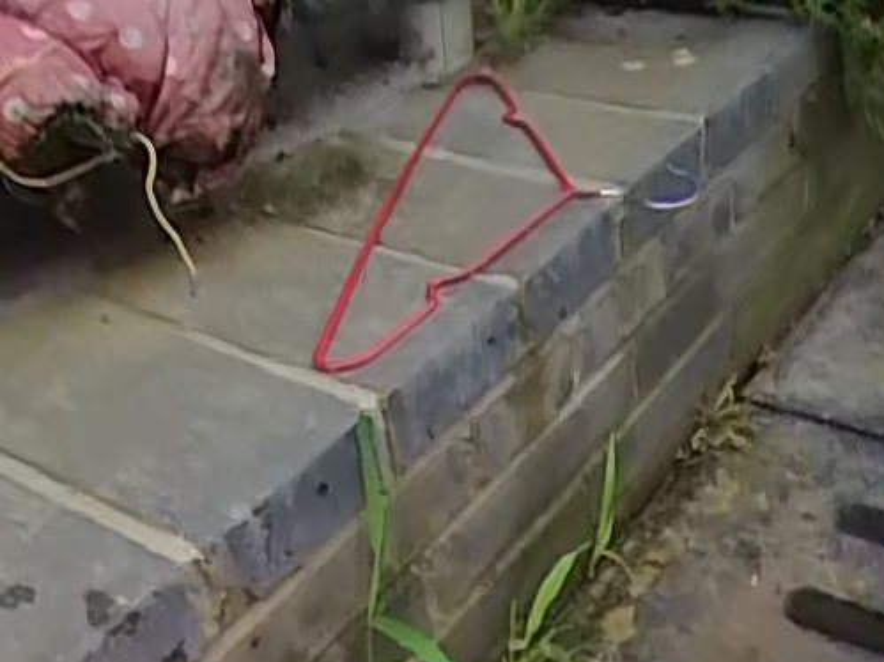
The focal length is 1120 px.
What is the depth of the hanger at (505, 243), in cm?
70.1
